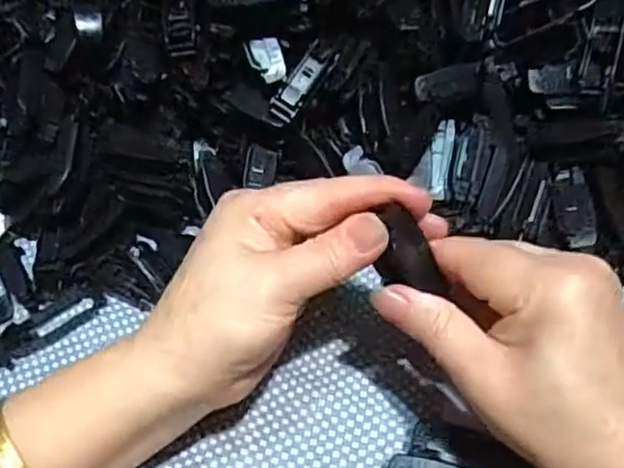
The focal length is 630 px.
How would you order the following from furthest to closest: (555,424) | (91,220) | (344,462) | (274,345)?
(91,220) → (344,462) → (274,345) → (555,424)

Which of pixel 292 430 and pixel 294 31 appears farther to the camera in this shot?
pixel 294 31

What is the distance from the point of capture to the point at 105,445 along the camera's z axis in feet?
0.745

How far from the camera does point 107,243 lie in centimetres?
34.3

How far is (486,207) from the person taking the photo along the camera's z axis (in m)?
0.347

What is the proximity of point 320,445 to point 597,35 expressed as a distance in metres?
0.263

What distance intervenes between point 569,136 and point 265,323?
0.218m

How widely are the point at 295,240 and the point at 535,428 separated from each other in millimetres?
109

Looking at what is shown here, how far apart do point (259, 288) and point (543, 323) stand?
0.322ft

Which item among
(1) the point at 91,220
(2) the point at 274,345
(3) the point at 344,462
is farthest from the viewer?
(1) the point at 91,220

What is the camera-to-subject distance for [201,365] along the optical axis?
0.222 metres

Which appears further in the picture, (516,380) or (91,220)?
(91,220)

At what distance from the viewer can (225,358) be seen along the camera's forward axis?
0.223 meters

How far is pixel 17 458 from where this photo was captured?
22.6cm

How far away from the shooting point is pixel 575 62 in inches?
14.28

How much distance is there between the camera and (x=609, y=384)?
0.212 meters

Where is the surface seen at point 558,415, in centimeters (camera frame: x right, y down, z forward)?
(8.2, 6.1, 21.0)

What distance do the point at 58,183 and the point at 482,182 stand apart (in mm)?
226

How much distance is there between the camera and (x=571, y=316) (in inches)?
8.45

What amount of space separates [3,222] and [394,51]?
0.244m

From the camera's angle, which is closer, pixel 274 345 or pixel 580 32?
pixel 274 345

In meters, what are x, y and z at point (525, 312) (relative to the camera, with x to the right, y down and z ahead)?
(0.073, 0.028, 0.220)

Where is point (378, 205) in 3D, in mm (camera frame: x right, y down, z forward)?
(25, -10, 242)
